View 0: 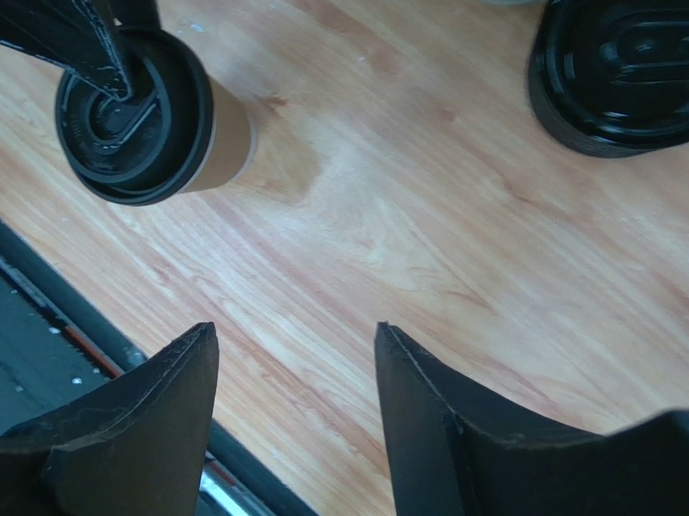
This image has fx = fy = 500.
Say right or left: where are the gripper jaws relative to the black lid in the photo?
Right
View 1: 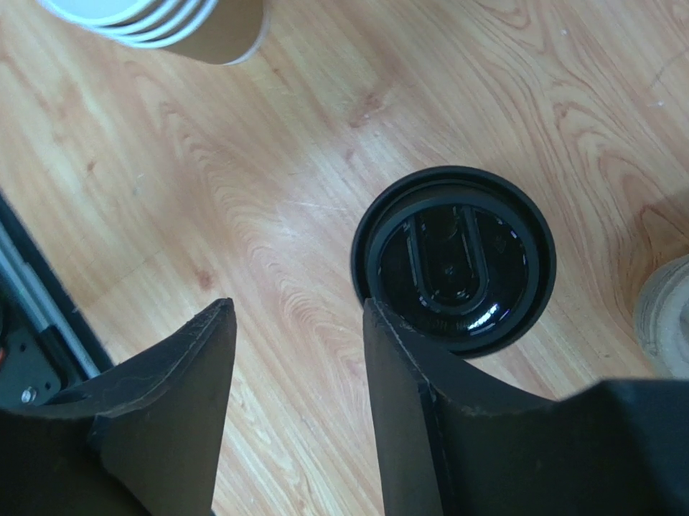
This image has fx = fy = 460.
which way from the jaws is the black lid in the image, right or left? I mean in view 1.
Right
